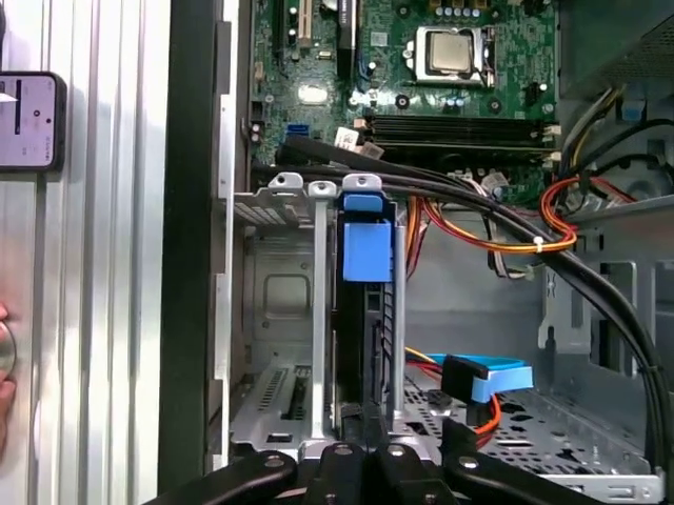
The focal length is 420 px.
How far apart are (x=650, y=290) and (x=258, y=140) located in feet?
0.90

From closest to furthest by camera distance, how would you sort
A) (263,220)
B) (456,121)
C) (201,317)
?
(201,317) < (263,220) < (456,121)

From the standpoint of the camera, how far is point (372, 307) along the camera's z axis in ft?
0.63

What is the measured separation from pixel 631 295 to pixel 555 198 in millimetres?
97

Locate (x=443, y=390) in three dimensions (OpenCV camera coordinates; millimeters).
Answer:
(39, 49, 154)

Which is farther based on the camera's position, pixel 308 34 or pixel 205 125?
pixel 308 34

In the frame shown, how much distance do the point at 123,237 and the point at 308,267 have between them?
15.3cm

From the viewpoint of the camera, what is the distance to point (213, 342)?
171 mm

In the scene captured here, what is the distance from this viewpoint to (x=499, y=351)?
343 mm

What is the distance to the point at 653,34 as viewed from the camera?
25.0 centimetres

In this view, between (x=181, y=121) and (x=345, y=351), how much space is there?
121 mm

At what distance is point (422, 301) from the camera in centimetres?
34.2

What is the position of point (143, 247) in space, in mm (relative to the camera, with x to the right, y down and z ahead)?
(-158, -8, 338)

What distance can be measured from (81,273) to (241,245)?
13.6 cm

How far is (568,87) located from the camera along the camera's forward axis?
332mm

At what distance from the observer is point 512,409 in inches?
11.51

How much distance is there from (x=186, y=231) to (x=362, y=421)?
0.10m

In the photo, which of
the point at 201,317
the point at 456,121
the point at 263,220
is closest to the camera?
the point at 201,317

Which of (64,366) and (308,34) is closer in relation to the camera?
(308,34)

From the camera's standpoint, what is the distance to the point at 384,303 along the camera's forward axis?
193mm

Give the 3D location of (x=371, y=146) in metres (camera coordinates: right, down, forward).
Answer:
(0.022, -0.071, 0.266)

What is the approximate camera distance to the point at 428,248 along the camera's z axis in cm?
34.4

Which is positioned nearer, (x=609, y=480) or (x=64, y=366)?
(x=609, y=480)
